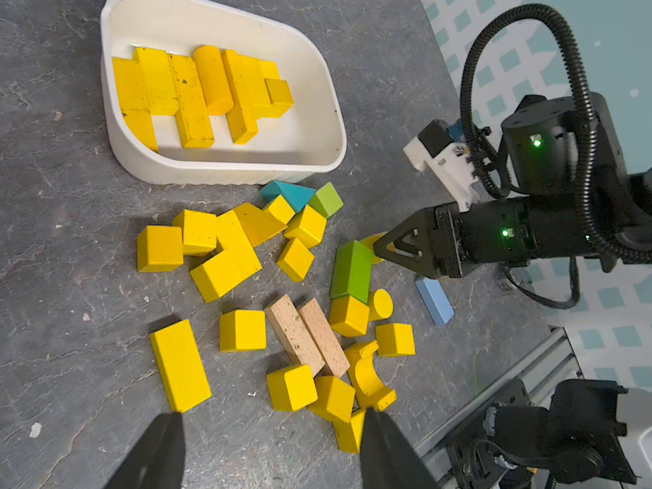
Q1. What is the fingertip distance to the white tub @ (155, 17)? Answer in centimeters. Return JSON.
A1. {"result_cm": 36.3}

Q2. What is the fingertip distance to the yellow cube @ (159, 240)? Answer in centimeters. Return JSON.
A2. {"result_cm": 24.1}

